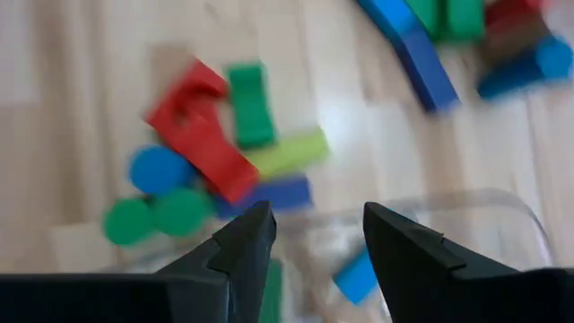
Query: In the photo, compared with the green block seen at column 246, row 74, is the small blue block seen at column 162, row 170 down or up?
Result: down
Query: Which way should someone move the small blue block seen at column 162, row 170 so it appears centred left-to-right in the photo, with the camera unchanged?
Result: right
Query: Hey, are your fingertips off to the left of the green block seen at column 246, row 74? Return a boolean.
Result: False
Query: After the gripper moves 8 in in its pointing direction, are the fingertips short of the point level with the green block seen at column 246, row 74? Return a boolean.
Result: False
